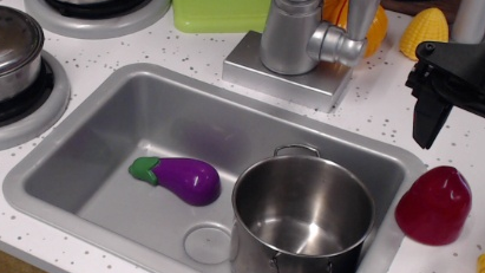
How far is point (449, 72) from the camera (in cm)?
38.1
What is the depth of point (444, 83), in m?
0.392
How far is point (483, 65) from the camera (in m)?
0.380
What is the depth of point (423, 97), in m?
0.397
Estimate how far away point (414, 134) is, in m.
0.426
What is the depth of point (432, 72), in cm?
39.3
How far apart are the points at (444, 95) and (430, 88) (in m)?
0.009
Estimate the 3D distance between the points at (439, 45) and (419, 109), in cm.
3.7
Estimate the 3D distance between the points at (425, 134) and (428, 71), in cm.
3.9
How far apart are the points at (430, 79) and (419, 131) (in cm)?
3.8
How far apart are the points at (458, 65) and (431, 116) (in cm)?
3.5
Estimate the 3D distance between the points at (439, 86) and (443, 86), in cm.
0.2
